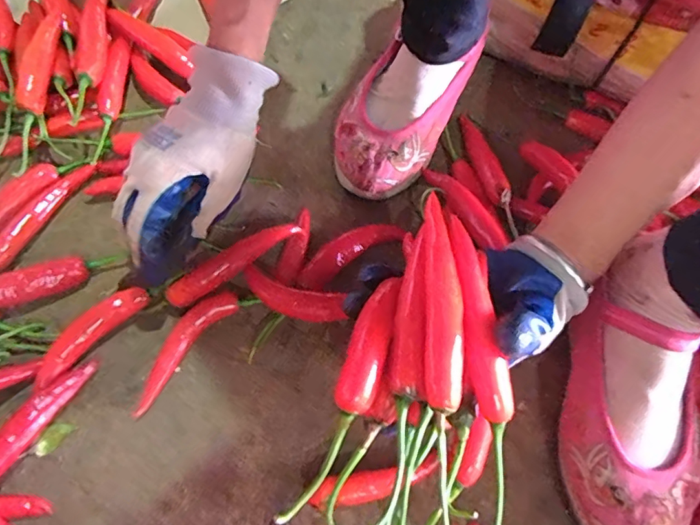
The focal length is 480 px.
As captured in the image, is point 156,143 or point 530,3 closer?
point 156,143

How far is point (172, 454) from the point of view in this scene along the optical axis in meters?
0.349

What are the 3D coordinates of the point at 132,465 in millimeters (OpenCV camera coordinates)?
(-154, 144, 344)

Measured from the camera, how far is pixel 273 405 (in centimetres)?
36.4

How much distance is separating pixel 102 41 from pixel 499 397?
474 millimetres

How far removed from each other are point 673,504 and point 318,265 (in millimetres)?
290

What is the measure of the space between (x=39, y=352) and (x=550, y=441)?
0.388m

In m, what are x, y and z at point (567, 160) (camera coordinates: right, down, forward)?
(0.200, -0.094, 0.447)

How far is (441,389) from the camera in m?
0.243

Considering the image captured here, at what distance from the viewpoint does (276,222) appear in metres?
0.444

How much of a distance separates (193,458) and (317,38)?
43.8 centimetres

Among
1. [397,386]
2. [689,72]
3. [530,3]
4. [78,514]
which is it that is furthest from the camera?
[530,3]

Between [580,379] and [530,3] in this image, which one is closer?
[580,379]

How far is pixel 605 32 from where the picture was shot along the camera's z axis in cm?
45.3

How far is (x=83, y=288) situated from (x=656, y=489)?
440 mm

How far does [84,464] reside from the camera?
34.2cm

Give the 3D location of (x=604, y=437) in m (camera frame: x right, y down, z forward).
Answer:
(0.165, 0.114, 0.315)

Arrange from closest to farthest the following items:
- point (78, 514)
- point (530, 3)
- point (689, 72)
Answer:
point (689, 72)
point (78, 514)
point (530, 3)

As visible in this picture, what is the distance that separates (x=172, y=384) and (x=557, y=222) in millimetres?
304

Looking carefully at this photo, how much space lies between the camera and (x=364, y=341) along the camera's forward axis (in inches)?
10.06

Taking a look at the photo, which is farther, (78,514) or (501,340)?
(78,514)

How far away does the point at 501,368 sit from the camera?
0.259m

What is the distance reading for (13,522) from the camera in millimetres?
316
